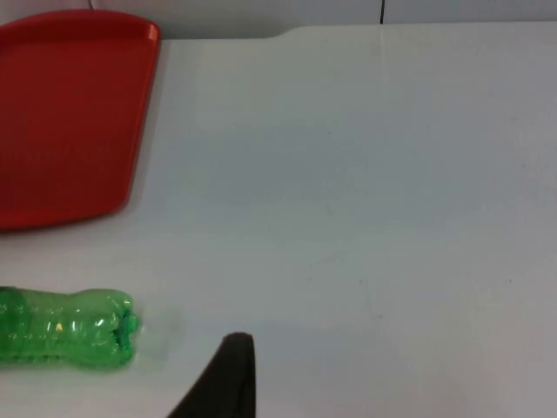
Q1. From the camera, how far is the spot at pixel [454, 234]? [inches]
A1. Approximately 19.2 in.

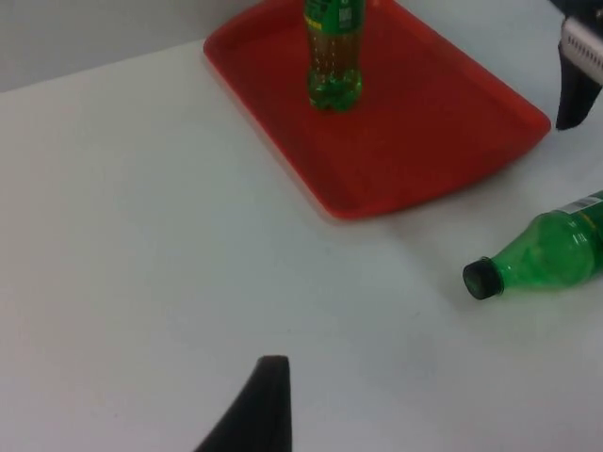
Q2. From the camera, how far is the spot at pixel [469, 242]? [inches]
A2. Approximately 20.1 in.

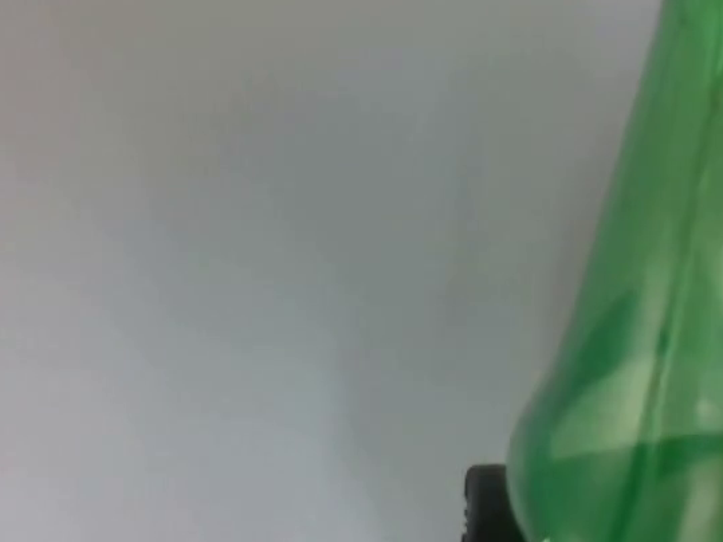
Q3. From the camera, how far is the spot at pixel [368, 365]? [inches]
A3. Approximately 6.5 in.

